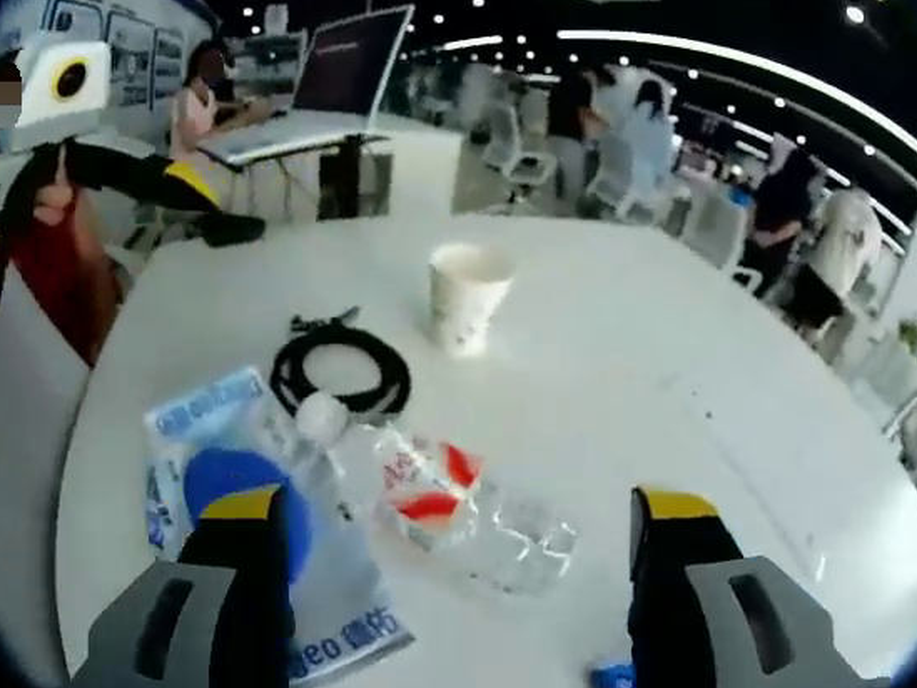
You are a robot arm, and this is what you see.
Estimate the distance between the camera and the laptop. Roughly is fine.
50 cm.
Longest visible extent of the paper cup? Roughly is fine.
10 cm.
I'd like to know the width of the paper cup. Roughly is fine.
6 cm.
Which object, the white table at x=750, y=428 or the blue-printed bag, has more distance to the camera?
The white table.
